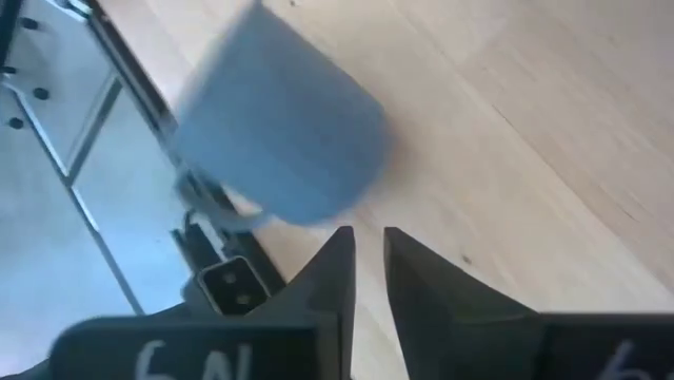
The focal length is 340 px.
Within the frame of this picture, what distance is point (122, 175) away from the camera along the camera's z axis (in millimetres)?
1662

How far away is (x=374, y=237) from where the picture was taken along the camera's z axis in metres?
0.221

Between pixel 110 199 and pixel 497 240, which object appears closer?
pixel 497 240

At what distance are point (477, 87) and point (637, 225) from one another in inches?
3.90

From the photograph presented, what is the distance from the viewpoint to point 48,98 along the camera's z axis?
199.6 cm

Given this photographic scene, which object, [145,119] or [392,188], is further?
[145,119]

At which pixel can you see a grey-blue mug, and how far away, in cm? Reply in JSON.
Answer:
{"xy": [280, 126], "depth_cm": 14.4}

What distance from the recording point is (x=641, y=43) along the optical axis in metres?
0.151

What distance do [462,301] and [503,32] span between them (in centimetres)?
16.4

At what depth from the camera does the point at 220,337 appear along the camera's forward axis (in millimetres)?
35

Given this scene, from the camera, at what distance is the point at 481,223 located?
0.622 feet

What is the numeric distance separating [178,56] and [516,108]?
0.265 metres

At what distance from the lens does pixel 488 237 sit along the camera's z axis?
189mm

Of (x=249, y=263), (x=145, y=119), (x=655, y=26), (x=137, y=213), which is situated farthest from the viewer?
(x=137, y=213)

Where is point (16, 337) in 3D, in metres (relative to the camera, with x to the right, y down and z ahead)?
(-2.124, 0.979, 2.260)

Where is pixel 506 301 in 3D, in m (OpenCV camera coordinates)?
(0.032, 0.021, 0.064)

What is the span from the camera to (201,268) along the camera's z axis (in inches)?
9.34

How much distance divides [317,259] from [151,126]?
28.6cm
